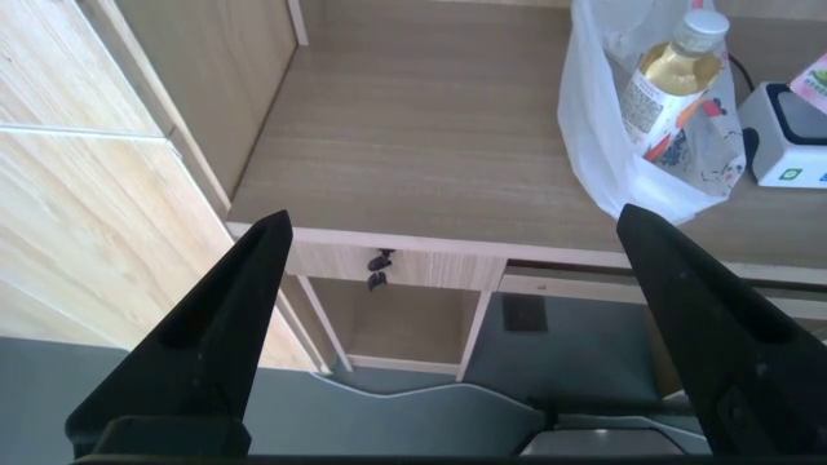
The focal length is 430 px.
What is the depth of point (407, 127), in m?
0.554
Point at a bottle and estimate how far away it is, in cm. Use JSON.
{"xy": [676, 72], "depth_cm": 39.9}
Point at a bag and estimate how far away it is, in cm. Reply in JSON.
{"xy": [676, 186], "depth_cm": 38.9}
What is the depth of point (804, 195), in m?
0.500
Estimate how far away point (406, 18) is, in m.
0.692
